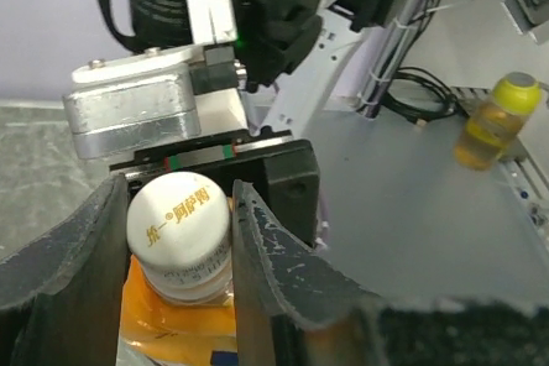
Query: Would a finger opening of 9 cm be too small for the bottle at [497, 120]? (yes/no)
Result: no
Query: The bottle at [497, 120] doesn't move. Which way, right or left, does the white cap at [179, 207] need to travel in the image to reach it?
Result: right
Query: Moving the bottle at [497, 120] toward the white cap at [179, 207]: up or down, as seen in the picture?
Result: down
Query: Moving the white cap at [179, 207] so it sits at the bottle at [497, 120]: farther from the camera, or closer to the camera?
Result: farther
